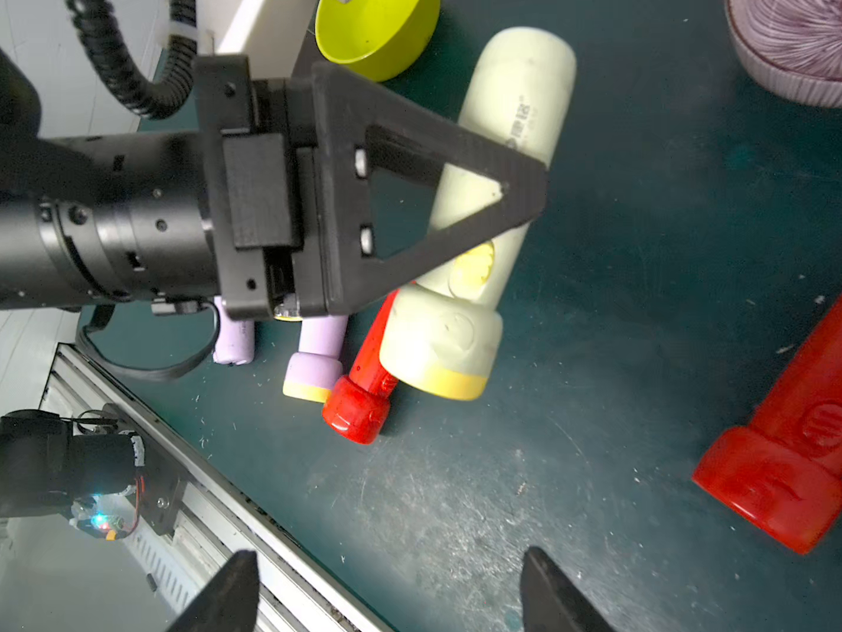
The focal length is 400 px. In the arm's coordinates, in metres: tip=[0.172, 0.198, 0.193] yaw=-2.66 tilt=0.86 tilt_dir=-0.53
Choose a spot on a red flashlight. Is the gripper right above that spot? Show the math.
Red flashlight: pixel (775, 466)
Spot straight below the gripper: (538, 496)
Error right in the image ≈ 0.104 m
Error up in the image ≈ 0.021 m
Image right, in the arm's axes = (cos(yaw), sin(yaw)) = (cos(-2.66), sin(-2.66)) = (-0.886, -0.463)
Image up, in the arm's axes = (-sin(yaw), cos(yaw)) = (0.463, -0.886)
Move = error right × image right + error up × image up = 0.104 × (-0.886, -0.463) + 0.021 × (0.463, -0.886) = (-0.082, -0.067) m
New position = tip + move = (0.172, 0.198) + (-0.082, -0.067) = (0.090, 0.131) m
Length of the move = √((-0.082)² + (-0.067)²) = 0.106 m
Lined up (within 0.02 m)? 0.106 ≥ 0.02, so no
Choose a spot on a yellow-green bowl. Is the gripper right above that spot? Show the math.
Yellow-green bowl: pixel (362, 33)
Spot straight below the gripper: (538, 496)
Error right in the image ≈ -0.120 m
Error up in the image ≈ 0.375 m
Image right, in the arm's axes = (cos(yaw), sin(yaw)) = (cos(-2.66), sin(-2.66)) = (-0.886, -0.463)
Image up, in the arm's axes = (-sin(yaw), cos(yaw)) = (0.463, -0.886)
Move = error right × image right + error up × image up = -0.120 × (-0.886, -0.463) + 0.375 × (0.463, -0.886) = (0.280, -0.277) m
New position = tip + move = (0.172, 0.198) + (0.280, -0.277) = (0.452, -0.079) m
Length of the move = √(0.280² + (-0.277)²) = 0.394 m
Lined up (within 0.02 m)? 0.394 ≥ 0.02, so no
